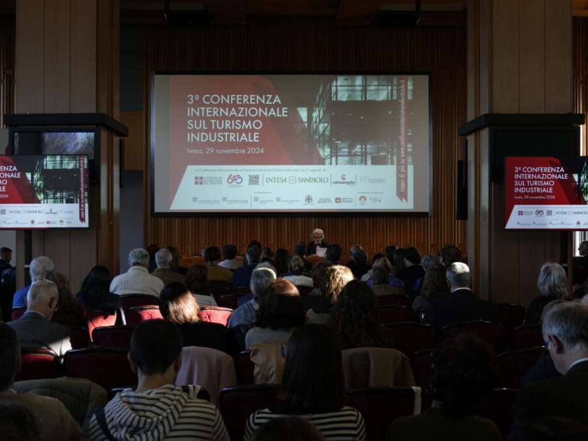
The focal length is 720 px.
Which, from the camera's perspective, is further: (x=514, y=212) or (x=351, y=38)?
(x=351, y=38)

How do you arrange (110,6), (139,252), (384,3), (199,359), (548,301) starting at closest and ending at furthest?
(199,359) → (548,301) → (139,252) → (110,6) → (384,3)

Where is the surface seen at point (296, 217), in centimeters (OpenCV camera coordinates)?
(5, -6, 1402)

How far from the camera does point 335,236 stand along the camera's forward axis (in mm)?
14557

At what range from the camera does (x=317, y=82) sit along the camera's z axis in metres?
13.8

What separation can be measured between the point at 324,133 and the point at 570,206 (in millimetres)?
7035

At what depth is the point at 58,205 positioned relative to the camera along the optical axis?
293 inches

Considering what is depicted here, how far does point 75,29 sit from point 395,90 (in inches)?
289

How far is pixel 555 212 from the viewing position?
287 inches

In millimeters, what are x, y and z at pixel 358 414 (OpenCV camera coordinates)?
(211, 632, 2337)

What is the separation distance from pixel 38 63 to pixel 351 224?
26.2 ft

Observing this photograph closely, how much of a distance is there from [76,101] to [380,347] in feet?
18.4

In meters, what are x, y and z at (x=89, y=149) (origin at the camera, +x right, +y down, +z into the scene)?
(-2.21, -0.77, 7.72)

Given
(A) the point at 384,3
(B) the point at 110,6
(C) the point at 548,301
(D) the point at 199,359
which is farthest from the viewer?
(A) the point at 384,3

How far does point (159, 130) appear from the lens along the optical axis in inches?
533

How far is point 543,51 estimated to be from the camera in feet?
25.4

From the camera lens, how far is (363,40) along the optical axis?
47.5ft

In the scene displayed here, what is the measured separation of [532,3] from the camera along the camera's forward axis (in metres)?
7.77

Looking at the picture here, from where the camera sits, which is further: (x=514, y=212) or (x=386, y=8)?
(x=386, y=8)

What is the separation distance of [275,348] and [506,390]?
45.3 inches

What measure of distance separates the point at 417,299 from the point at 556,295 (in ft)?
3.43

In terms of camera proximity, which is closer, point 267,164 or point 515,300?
point 515,300

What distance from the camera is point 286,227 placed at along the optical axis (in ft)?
48.0
